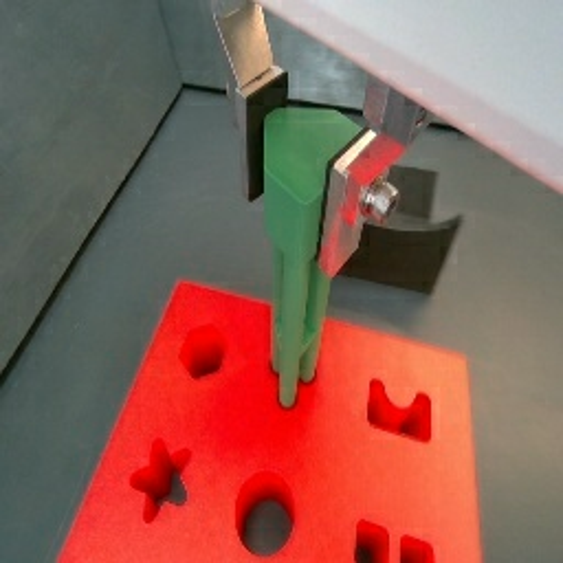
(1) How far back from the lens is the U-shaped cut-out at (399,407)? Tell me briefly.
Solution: Seen from the camera, the U-shaped cut-out at (399,407) lies at a depth of 0.234 meters.
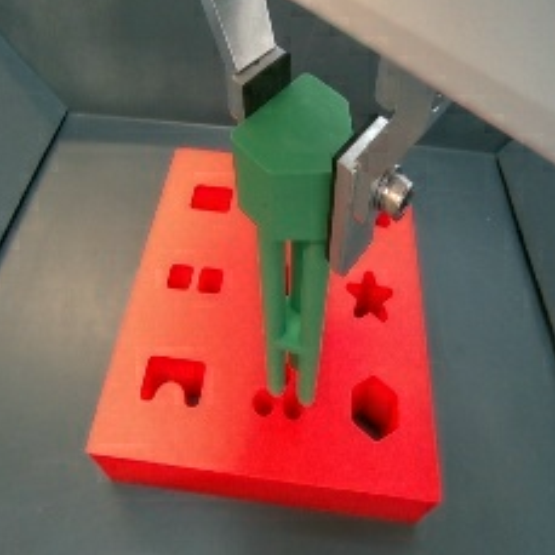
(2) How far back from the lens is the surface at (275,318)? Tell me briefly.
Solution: Seen from the camera, the surface at (275,318) lies at a depth of 0.192 meters.
